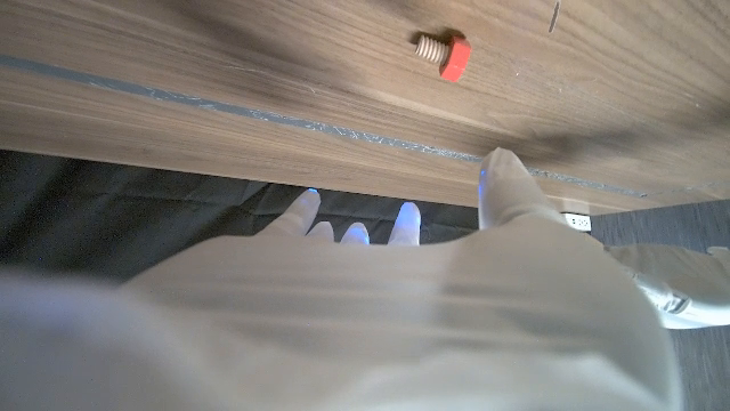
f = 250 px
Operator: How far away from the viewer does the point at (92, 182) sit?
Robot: Approximately 15.9 inches
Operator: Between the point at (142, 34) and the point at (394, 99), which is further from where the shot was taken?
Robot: The point at (394, 99)
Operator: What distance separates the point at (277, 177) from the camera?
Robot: Approximately 18.6 inches
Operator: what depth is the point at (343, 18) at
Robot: Approximately 6.3 inches
